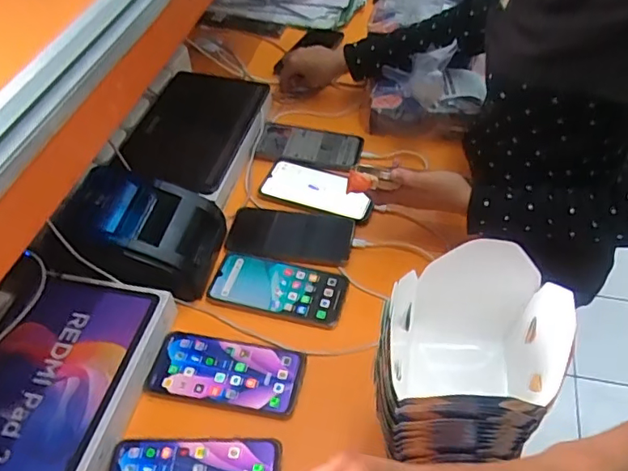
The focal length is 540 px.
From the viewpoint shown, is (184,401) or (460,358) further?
(184,401)

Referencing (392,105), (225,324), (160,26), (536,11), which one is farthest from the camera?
(160,26)

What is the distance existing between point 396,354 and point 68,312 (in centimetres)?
39.8

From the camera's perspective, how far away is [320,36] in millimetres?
1128

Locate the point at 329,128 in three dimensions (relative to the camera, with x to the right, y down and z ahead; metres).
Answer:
(0.027, -0.179, 0.903)

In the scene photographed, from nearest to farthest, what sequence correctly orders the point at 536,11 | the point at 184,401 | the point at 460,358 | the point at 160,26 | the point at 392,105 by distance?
the point at 460,358, the point at 536,11, the point at 184,401, the point at 392,105, the point at 160,26

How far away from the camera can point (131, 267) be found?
661 millimetres

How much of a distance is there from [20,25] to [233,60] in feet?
1.254

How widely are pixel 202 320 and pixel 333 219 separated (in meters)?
0.228

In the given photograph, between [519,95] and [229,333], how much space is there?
43.3 cm

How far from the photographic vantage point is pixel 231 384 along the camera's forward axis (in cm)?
61.0

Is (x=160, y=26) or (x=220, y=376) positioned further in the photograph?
(x=160, y=26)

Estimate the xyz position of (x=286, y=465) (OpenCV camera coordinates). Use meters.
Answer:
(-0.028, 0.236, 0.551)

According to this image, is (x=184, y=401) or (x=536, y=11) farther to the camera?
(x=184, y=401)

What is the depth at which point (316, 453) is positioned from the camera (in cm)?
56.0

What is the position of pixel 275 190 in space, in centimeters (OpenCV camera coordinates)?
(-5.6, -6.6, 80.5)

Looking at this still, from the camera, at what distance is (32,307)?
640 mm

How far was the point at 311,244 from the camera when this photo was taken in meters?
0.740

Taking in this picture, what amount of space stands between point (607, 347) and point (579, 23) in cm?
161.8

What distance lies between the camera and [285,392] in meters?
0.601

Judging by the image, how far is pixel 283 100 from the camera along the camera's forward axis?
3.162 ft

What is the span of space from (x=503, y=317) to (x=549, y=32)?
0.950 ft

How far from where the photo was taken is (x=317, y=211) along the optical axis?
784mm
